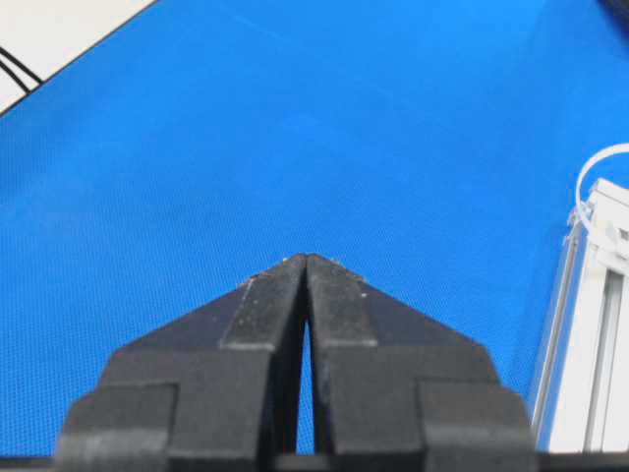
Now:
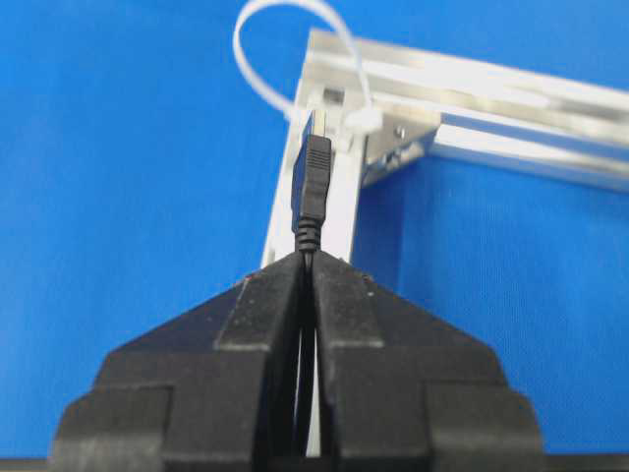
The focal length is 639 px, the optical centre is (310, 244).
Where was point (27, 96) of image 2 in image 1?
[358, 167]
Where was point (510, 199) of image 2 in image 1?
out of view
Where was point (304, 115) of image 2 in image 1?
[601, 241]
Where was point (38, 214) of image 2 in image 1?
[363, 257]
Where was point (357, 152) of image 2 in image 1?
out of view
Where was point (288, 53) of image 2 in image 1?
[558, 191]
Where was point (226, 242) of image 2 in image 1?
[506, 323]
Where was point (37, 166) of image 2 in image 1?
[364, 221]
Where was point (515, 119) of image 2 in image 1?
out of view
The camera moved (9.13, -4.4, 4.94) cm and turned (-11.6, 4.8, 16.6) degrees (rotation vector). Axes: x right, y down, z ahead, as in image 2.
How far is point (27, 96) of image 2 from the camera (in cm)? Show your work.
Same point in image 1: (358, 167)
Lens distortion: small
With the camera's turn undone = (358, 167) rotated by (11.6, -4.8, -16.6) degrees = (262, 29)
Parallax in x = 262 - 27 = 235 px
Pixels from centre = 262 - 310 = -48 px
Depth = (focal length * move right - pixels from centre * move ahead) / parallax = (639 * 9.13 - (-48) * 4.94) / 235 = (5834.07 - (-237.12)) / 235 = 6071.19 / 235 = 25.8 cm
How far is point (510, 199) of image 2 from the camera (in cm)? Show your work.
Same point in image 1: out of view, so can't triangulate
Depth by eye ~ 26.1 cm
